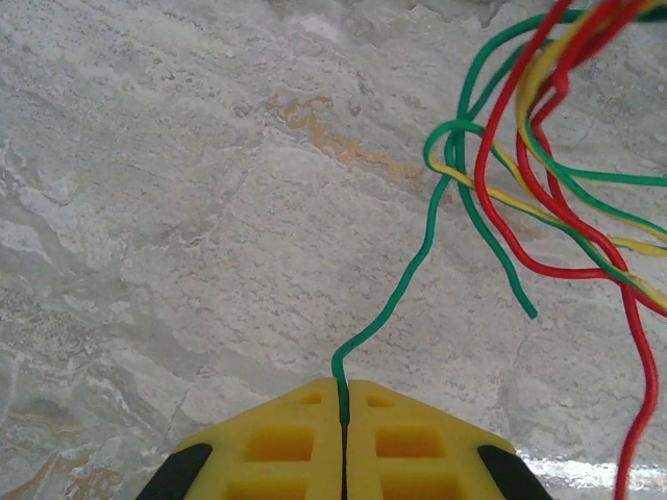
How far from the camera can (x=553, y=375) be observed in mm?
157

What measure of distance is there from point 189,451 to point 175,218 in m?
0.128

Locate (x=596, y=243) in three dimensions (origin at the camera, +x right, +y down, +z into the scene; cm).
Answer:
(9.8, -0.3, 15.4)

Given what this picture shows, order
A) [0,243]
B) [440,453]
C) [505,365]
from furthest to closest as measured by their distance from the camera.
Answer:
[0,243] → [505,365] → [440,453]

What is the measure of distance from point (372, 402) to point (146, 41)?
18.1 cm

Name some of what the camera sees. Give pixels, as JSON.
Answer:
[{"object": "green cable", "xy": [417, 260]}]

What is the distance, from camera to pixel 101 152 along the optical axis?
0.177 m

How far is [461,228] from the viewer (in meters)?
0.163

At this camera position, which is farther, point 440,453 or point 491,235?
point 491,235

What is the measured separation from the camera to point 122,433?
0.558 ft

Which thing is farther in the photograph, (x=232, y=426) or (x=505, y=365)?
(x=505, y=365)

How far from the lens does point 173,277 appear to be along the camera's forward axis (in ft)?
0.563

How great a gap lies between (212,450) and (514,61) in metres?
0.170

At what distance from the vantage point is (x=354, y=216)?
0.167 m

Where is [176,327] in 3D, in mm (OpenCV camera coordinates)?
(-68, 32, 170)

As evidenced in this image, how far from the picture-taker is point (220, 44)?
0.175 m

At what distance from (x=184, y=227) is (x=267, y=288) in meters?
0.044

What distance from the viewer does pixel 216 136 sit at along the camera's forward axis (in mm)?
173
